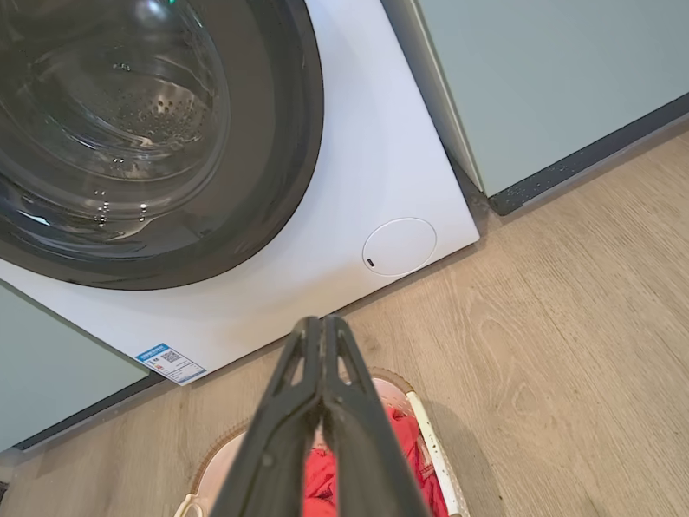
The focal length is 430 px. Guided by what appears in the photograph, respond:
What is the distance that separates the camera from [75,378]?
76.7cm

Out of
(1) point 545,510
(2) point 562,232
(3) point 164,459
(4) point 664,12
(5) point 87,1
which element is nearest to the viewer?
(5) point 87,1

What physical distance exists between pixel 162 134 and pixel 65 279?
0.243 m

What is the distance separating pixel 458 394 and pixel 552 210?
1.090 ft

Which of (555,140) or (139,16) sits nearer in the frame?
(139,16)

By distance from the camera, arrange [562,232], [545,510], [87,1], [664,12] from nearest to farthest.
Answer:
[87,1] → [545,510] → [664,12] → [562,232]

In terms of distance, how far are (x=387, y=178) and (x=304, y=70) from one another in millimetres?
195

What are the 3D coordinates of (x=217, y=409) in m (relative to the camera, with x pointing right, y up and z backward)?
(-0.230, -0.275, -0.763)

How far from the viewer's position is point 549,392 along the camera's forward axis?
521 millimetres

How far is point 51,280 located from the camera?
0.583m

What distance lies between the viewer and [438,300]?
0.681 meters

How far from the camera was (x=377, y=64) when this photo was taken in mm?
477

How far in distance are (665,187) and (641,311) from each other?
0.212 metres

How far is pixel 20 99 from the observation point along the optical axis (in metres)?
0.446

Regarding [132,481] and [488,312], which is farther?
[132,481]

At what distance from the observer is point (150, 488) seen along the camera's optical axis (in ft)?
2.387

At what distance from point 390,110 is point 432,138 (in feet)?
0.237

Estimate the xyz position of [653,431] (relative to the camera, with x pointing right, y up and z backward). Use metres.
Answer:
(0.316, -0.178, -0.450)

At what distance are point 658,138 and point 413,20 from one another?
0.468 m

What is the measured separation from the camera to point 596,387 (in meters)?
0.500

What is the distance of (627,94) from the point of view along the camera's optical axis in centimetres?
58.1

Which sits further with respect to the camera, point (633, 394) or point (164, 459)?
point (164, 459)

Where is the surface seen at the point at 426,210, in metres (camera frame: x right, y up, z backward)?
(0.117, 0.069, -0.624)
